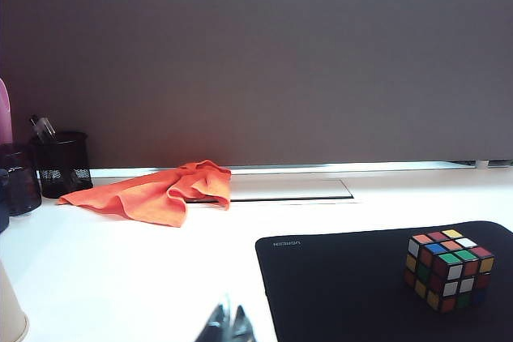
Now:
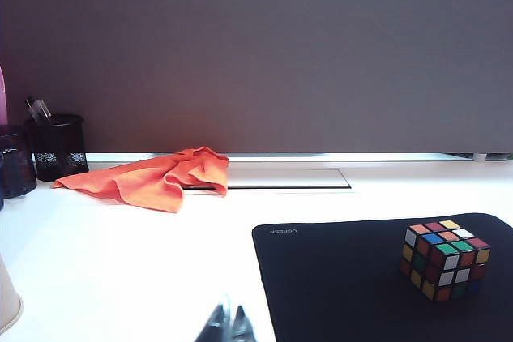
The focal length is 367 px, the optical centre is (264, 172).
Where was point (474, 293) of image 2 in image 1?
[479, 303]
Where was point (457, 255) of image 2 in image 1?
[460, 265]
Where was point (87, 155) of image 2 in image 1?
[92, 171]
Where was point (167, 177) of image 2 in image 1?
[170, 192]
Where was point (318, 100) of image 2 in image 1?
[318, 112]
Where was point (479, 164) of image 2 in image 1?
[481, 172]
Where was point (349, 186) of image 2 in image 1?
[352, 197]
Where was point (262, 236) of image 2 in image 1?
[266, 248]
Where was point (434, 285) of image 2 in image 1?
[439, 295]
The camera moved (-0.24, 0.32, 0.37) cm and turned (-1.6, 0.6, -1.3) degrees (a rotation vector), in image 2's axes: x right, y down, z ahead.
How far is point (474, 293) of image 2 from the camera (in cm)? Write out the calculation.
Same point in image 1: (479, 303)
Lens distortion: small
Without the rotation = (479, 303) rotated by (1.6, -0.6, 1.3) degrees = (469, 296)
Parallax in x = 469 − 474 = -5 px, too small to triangulate
Depth ≈ 38.1 cm
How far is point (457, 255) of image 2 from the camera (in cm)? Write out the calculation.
Same point in image 1: (460, 265)
Lens distortion: small
Without the rotation = (460, 265) rotated by (1.6, -0.6, 1.3) degrees = (452, 258)
Parallax in x = 452 − 457 = -5 px, too small to triangulate
Depth ≈ 35.0 cm
